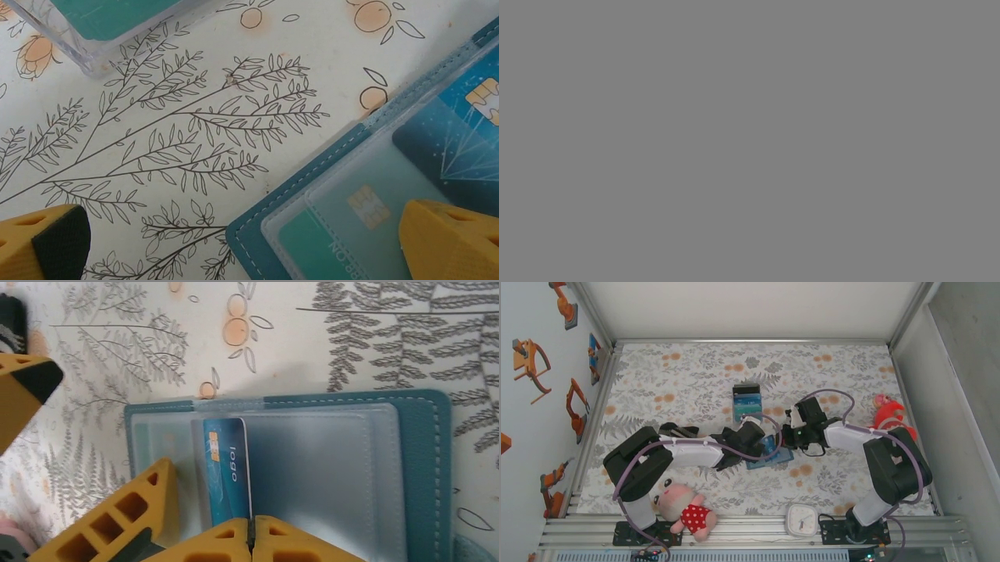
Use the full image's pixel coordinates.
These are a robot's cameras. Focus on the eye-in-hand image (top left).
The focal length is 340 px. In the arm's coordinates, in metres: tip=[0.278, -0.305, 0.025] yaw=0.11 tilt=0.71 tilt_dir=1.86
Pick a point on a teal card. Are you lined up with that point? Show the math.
Teal card: at (326, 249)
Where the gripper would land if lowered straight down: (251, 214)
Error right in the picture: about 0.023 m
Error up in the picture: about -0.009 m
Picture right, in the arm's axes = (cos(yaw), sin(yaw)) = (cos(0.11), sin(0.11)) = (0.994, 0.110)
Picture up, in the arm's axes = (-sin(yaw), cos(yaw)) = (-0.110, 0.994)
Move = error right * picture right + error up * picture up = 0.023 * (0.994, 0.110) + (-0.009) * (-0.110, 0.994) = (0.024, -0.006) m
Goal = tip + move = (0.278, -0.305) + (0.024, -0.006) = (0.302, -0.311) m
Length of the move = sqrt(0.024^2 + (-0.006)^2) = 0.025 m
Lined up (within 0.02 m)? 0.025 >= 0.02, so no
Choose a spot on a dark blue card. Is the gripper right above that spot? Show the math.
Dark blue card: at (462, 137)
Where the gripper would land if lowered straight down: (251, 214)
Error right in the picture: about 0.064 m
Error up in the picture: about 0.022 m
Picture right, in the arm's axes = (cos(yaw), sin(yaw)) = (cos(0.11), sin(0.11)) = (0.994, 0.110)
Picture up, in the arm's axes = (-sin(yaw), cos(yaw)) = (-0.110, 0.994)
Move = error right * picture right + error up * picture up = 0.064 * (0.994, 0.110) + 0.022 * (-0.110, 0.994) = (0.061, 0.029) m
Goal = tip + move = (0.278, -0.305) + (0.061, 0.029) = (0.339, -0.276) m
Length of the move = sqrt(0.061^2 + 0.029^2) = 0.068 m
Lined up (within 0.02 m)? 0.068 >= 0.02, so no
